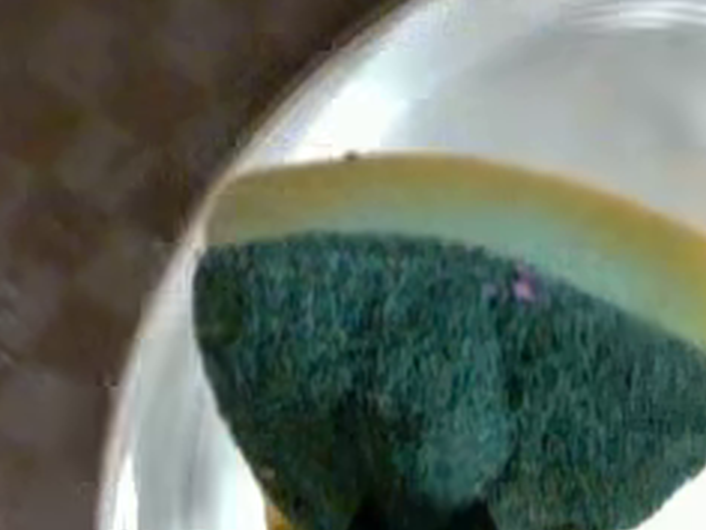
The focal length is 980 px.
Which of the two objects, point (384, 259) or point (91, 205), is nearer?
point (384, 259)

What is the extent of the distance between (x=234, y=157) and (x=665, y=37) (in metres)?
0.077

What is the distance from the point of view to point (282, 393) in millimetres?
85

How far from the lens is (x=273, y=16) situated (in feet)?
0.520

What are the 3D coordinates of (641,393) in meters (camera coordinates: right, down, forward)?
(0.026, 0.012, 0.088)

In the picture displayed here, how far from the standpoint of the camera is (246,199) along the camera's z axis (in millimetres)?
87

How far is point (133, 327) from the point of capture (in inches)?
6.42

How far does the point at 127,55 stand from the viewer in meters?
0.155

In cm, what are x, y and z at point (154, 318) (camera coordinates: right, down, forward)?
(-3.2, 0.9, 16.2)

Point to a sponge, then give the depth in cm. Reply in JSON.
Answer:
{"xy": [474, 363], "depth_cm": 8.4}

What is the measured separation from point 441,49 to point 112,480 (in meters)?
0.089

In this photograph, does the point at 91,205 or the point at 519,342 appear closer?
the point at 519,342

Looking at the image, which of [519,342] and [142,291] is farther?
[142,291]

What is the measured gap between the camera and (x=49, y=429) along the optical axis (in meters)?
0.163

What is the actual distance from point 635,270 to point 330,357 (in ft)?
0.101

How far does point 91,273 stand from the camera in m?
0.160

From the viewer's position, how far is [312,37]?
16.0 cm

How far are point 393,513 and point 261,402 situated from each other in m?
0.015
